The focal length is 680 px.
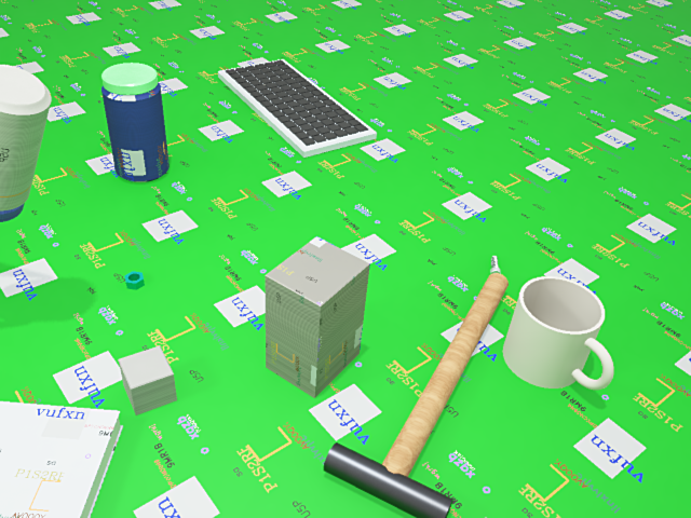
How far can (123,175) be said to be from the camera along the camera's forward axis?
0.920 m

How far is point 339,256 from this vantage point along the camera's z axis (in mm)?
639

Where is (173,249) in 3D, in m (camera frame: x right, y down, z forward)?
(-0.208, -0.011, 0.824)

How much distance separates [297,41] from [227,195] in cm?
55.4

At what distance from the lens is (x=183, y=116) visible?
108.2 centimetres

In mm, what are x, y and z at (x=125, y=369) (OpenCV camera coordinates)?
(-201, 101, 625)

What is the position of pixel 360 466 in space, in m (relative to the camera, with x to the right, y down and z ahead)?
(0.012, 0.176, 0.578)

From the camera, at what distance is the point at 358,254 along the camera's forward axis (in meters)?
0.842

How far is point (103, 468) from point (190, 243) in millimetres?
323

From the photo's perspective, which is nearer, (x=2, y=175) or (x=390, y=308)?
(x=2, y=175)

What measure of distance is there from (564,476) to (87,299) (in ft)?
1.709

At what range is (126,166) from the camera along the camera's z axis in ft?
2.980

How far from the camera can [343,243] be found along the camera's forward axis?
0.857m

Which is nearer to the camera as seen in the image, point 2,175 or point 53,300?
point 2,175

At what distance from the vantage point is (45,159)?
95.9 centimetres

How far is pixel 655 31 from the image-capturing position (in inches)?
60.35

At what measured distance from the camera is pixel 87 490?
54.8 centimetres

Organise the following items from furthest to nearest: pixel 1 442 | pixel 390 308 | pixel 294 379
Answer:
1. pixel 390 308
2. pixel 294 379
3. pixel 1 442

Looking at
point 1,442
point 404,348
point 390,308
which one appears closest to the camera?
point 1,442

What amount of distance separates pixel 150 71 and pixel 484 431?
0.597 metres

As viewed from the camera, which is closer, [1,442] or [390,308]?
[1,442]

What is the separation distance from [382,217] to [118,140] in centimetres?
36.0

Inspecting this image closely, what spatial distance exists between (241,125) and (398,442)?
0.635 metres
